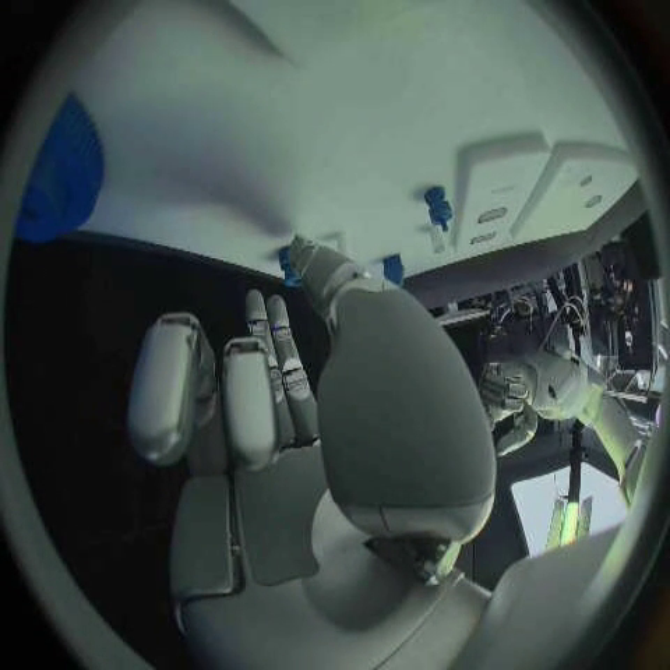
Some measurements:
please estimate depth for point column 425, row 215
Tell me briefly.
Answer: About 0.114 m from the camera.
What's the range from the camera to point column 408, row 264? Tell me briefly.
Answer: Its depth is about 0.198 m.
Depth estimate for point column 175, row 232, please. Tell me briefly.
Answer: 0.082 m, roughly.
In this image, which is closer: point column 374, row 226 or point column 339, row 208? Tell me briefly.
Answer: Closer: point column 339, row 208
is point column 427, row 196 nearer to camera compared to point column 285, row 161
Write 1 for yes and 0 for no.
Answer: 0
